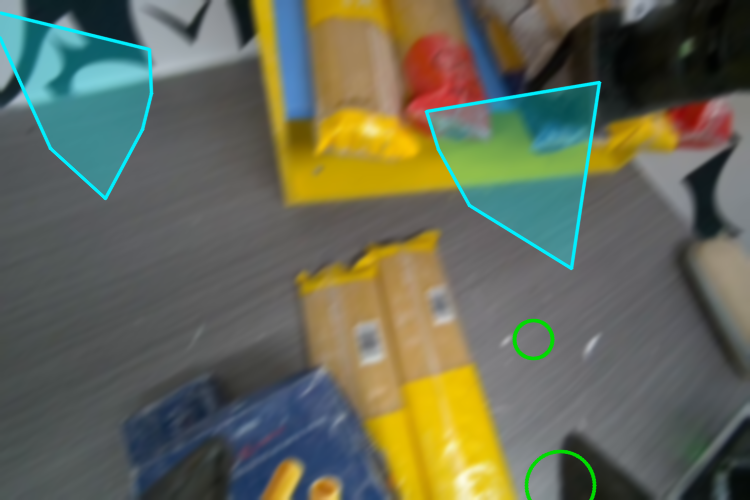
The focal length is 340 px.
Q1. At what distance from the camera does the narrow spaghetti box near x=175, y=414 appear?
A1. 28.9 cm

